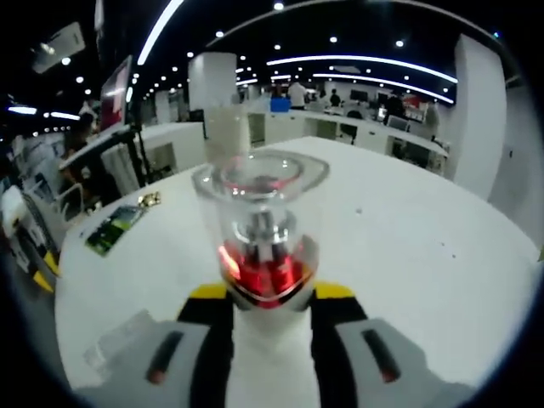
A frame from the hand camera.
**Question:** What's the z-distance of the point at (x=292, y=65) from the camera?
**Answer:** about 457.4 cm

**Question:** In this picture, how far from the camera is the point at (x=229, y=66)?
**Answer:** about 341.9 cm

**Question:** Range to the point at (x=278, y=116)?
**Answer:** about 249.8 cm

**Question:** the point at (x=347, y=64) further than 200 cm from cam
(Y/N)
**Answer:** Y

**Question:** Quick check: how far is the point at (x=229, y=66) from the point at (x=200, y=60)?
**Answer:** about 79.2 cm

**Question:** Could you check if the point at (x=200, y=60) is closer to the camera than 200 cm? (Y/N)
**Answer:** N

